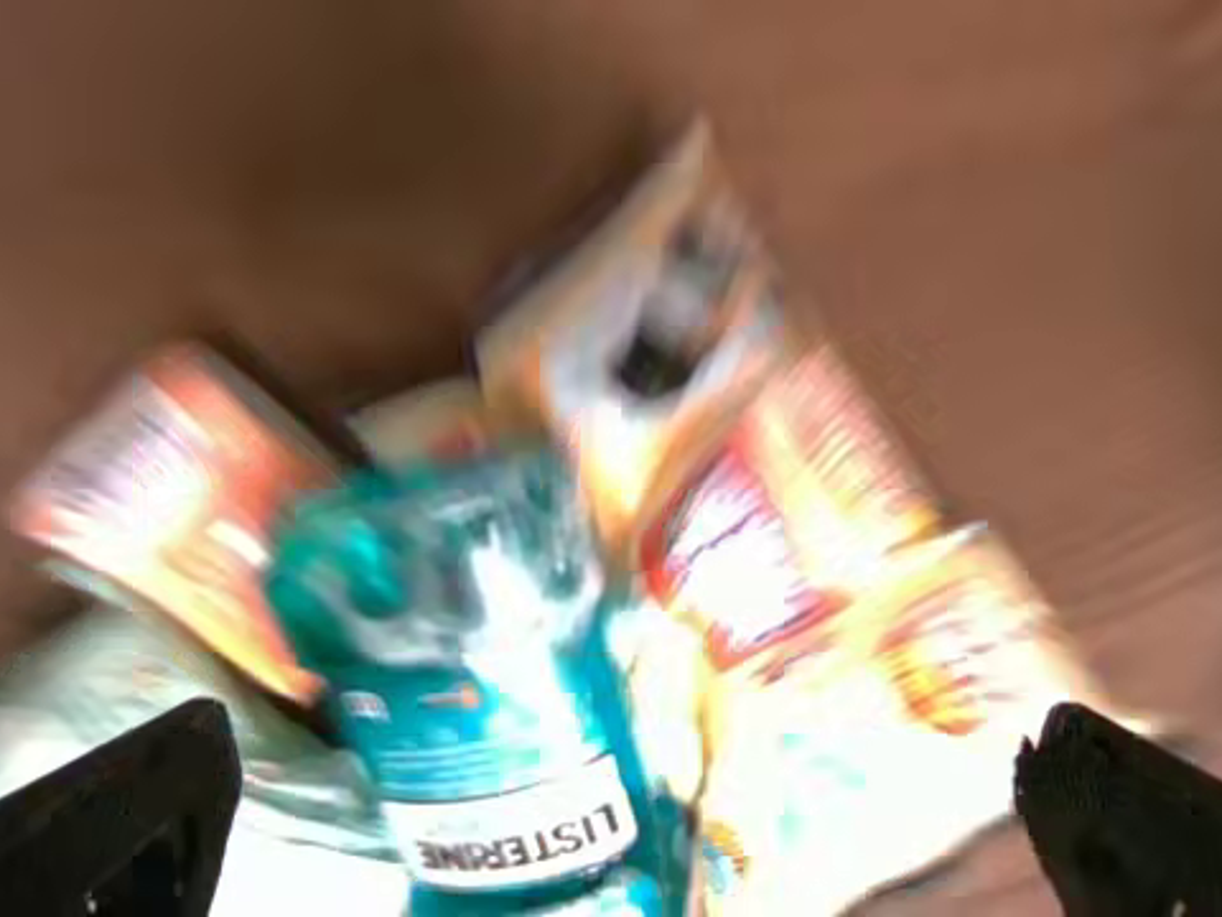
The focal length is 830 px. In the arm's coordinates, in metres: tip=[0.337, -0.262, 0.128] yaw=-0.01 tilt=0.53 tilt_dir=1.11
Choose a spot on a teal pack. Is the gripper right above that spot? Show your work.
Teal pack: at (444, 599)
Spot straight below the gripper: (529, 629)
Offset right in the image ≈ -0.017 m
Offset up in the image ≈ 0.007 m
Image right, in the arm's axes = (cos(yaw), sin(yaw)) = (cos(-0.01), sin(-0.01)) = (1.000, -0.010)
Image up, in the arm's axes = (-sin(yaw), cos(yaw)) = (0.010, 1.000)
Move = offset right × image right + offset up × image up = -0.017 × (1.000, -0.010) + 0.007 × (0.010, 1.000) = (-0.017, 0.007) m
Goal = tip + move = (0.337, -0.262) + (-0.017, 0.007) = (0.320, -0.255) m
Length of the move = √((-0.017)² + 0.007²) = 0.018 m
Lined up (within 0.02 m)? 0.018 < 0.02, so yes
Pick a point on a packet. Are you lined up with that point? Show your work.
Packet: at (154, 495)
Spot straight below the gripper: (529, 629)
Offset right in the image ≈ -0.074 m
Offset up in the image ≈ 0.026 m
Image right, in the arm's axes = (cos(yaw), sin(yaw)) = (cos(-0.01), sin(-0.01)) = (1.000, -0.010)
Image up, in the arm's axes = (-sin(yaw), cos(yaw)) = (0.010, 1.000)
Move = offset right × image right + offset up × image up = -0.074 × (1.000, -0.010) + 0.026 × (0.010, 1.000) = (-0.074, 0.027) m
Goal = tip + move = (0.337, -0.262) + (-0.074, 0.027) = (0.263, -0.235) m
Length of the move = √((-0.074)² + 0.027²) = 0.079 m
Lined up (within 0.02 m)? 0.079 ≥ 0.02, so no
